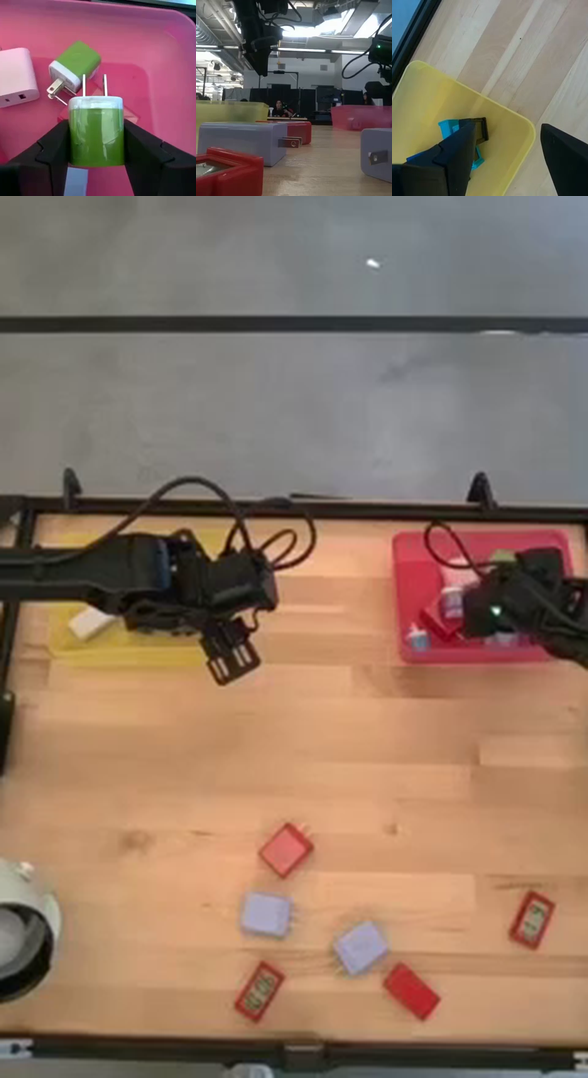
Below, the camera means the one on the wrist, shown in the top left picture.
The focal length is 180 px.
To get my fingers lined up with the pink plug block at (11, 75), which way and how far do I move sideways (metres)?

0.069 metres to the left

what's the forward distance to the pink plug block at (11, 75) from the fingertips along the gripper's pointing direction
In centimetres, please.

5.3 centimetres

